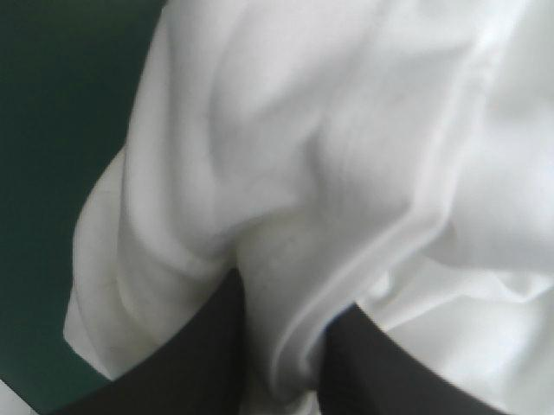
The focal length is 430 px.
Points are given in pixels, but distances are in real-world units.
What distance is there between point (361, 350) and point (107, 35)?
141 mm

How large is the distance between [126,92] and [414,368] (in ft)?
0.46

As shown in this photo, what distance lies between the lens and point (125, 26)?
0.16 meters

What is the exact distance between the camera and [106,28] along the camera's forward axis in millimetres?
158

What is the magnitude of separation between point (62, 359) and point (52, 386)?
0.061ft

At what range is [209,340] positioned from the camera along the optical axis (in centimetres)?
8.2

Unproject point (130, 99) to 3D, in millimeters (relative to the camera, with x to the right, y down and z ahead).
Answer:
(-56, -34, 165)

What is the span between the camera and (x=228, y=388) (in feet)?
0.24

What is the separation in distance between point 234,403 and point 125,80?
12.3 centimetres

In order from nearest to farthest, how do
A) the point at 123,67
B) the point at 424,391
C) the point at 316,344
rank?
the point at 424,391 < the point at 316,344 < the point at 123,67

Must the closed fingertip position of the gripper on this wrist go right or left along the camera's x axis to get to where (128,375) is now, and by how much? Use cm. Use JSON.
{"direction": "left", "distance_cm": 2.5}

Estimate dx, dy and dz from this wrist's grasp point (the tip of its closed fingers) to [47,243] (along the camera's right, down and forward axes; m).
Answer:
(-0.101, -0.008, 0.065)

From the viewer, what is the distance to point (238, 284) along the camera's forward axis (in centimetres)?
10.6

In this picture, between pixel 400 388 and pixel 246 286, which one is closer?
pixel 400 388

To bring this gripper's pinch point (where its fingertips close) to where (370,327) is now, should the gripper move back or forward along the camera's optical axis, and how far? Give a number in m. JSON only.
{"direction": "back", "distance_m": 0.035}

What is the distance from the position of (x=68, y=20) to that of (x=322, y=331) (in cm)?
14.4

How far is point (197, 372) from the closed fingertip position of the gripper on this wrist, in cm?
5.4

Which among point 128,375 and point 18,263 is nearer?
point 128,375

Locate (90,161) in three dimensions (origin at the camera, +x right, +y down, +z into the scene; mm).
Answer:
(-75, -11, 174)

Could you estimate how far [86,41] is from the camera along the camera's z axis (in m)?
0.16

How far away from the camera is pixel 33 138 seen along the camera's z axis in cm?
17.4

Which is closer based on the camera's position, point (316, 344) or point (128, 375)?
point (128, 375)

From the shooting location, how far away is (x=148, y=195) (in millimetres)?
110

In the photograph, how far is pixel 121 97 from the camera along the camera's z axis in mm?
165

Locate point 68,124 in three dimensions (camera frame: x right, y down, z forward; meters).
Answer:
(-0.082, -0.025, 0.171)

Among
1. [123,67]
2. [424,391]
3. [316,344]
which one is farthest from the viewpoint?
[123,67]

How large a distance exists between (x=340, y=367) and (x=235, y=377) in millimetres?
24
